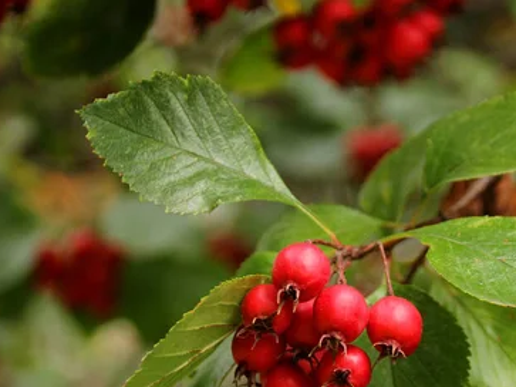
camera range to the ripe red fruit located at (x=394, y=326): 260 mm.
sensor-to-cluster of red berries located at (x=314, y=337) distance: 266 mm.
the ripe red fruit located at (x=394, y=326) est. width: 12 mm.
